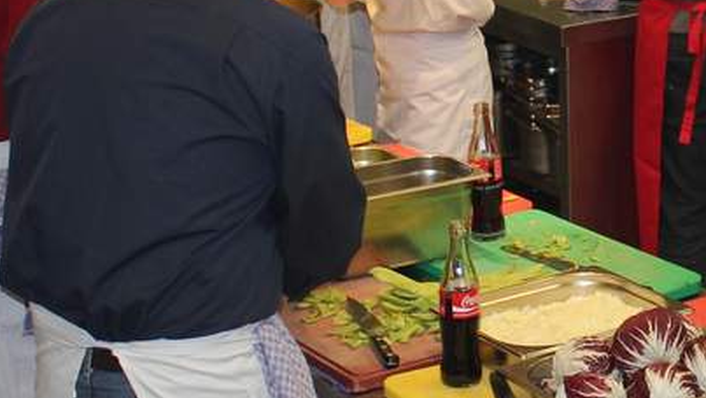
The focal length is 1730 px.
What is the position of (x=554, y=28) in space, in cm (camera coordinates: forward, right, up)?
(481, 56, 47)

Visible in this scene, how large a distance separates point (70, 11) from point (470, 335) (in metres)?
0.76

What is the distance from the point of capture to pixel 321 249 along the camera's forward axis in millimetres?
2583

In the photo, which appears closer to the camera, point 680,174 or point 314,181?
point 314,181

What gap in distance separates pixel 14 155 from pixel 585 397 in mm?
913

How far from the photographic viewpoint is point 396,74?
4.28 meters

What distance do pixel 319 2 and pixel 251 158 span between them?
235 cm

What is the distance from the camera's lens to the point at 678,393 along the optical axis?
238cm

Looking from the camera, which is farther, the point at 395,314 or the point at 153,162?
the point at 395,314

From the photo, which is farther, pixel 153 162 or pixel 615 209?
pixel 615 209

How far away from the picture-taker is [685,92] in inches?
180

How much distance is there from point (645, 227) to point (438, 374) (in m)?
2.24

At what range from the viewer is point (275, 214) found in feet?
8.41

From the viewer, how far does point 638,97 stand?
15.5 feet

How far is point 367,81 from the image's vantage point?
5332mm

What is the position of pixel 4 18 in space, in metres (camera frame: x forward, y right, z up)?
(3.28, -0.65, 0.34)

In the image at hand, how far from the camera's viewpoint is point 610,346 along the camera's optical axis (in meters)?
2.51

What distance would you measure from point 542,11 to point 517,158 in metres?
0.52

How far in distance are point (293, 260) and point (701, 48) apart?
2.19 metres

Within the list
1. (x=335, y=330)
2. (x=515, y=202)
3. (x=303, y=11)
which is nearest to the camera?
(x=335, y=330)

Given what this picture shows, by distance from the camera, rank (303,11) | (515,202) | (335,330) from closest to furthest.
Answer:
(335,330) < (515,202) < (303,11)

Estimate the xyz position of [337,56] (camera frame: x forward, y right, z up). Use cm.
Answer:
(527, -5, 43)

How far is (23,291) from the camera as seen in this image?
103 inches
